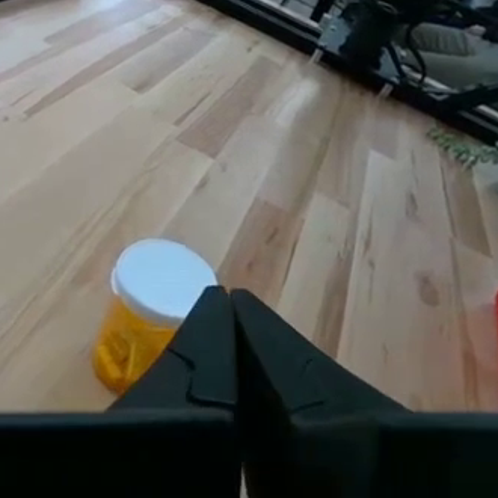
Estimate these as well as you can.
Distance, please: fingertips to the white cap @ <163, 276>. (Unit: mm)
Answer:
98
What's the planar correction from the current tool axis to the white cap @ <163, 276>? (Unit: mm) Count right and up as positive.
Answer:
(-21, -33)
